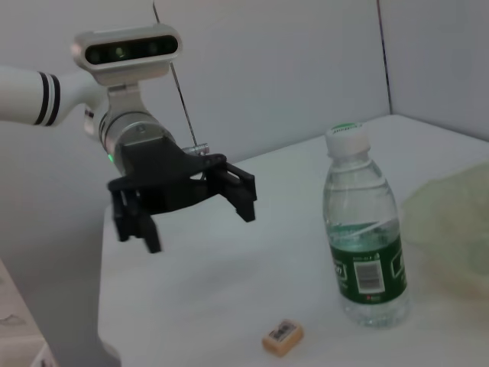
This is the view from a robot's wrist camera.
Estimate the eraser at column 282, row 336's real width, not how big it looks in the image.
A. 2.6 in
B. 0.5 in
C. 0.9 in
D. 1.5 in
C. 0.9 in
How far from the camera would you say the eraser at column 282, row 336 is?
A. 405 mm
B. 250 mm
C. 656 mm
A. 405 mm
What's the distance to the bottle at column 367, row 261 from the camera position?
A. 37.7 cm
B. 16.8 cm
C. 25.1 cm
A. 37.7 cm
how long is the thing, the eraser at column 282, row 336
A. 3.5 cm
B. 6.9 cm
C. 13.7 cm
A. 3.5 cm
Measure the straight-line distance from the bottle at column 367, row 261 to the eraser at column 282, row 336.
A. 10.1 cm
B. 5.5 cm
A. 10.1 cm
